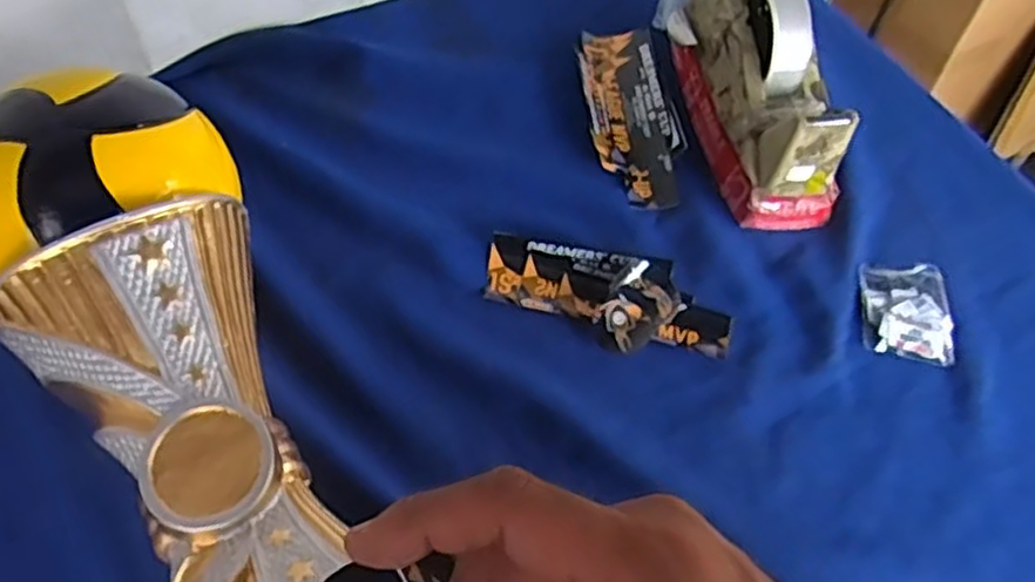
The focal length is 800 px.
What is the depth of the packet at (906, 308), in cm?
58.2
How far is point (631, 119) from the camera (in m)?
0.676
